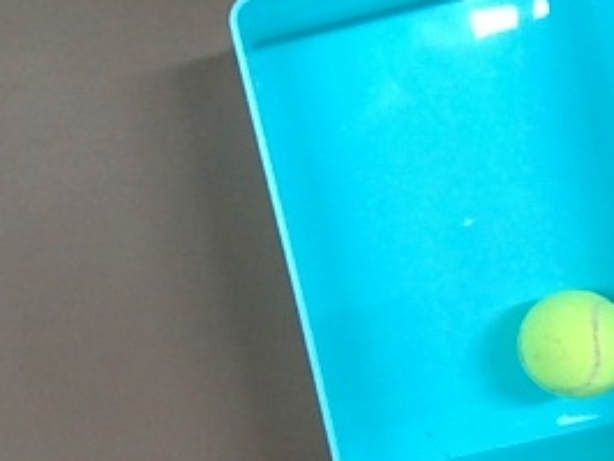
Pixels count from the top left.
- Please report the distance between the lens and the point at column 497, row 171. Give it in centimeters. Use a full sentence.
- The camera sees the point at column 497, row 171 at a depth of 61.3 centimetres.
- what depth is the point at column 167, row 441 at
Give it in centimeters. Use a full sentence.
- Looking through the camera, the point at column 167, row 441 is about 60.0 centimetres away.
- how far the point at column 167, row 441 from the point at column 543, row 208
Give it in centimeters. Use a full sentence.
- As the crow flies, the point at column 167, row 441 to the point at column 543, row 208 is 29.5 centimetres.
- does the point at column 568, row 49 exceed 100 centimetres in distance from the camera
True or false?
- false
- If you stretched a string from the point at column 324, row 328 straight to the point at column 508, row 47, how long would it be in centimeters? Use a full sentence.
- The straight-line distance between the point at column 324, row 328 and the point at column 508, row 47 is 22.1 centimetres.
- i need the depth for the point at column 324, row 328
Give it in centimeters. Use a full sentence.
- From the look of it, the point at column 324, row 328 is 60.8 centimetres from the camera.
- Camera distance of the point at column 435, row 254 in centimeters? Use a full sentence.
- Seen from the camera, the point at column 435, row 254 lies at a depth of 61.2 centimetres.
